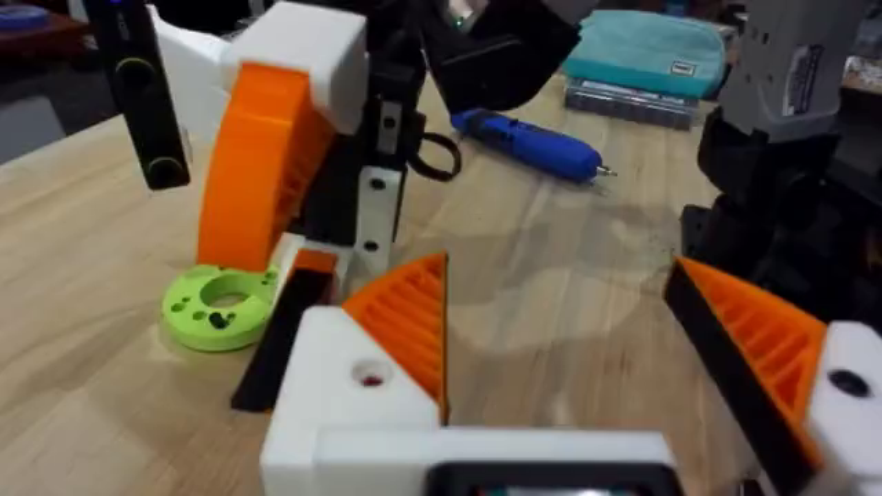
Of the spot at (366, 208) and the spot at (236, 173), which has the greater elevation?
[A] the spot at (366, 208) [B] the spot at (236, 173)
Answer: B
